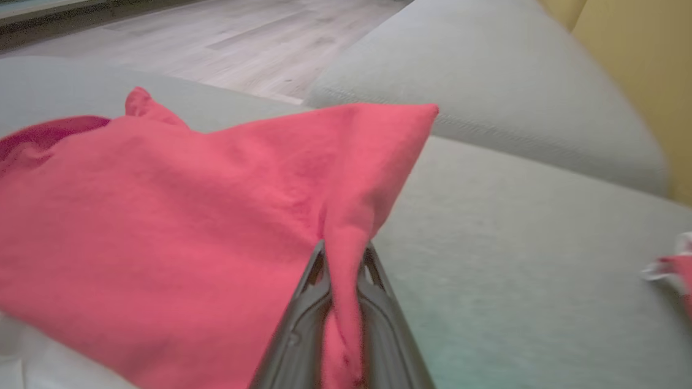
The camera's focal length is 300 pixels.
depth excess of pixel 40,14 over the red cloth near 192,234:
1595 mm
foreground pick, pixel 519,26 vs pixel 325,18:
pixel 519,26
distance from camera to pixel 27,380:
103 mm
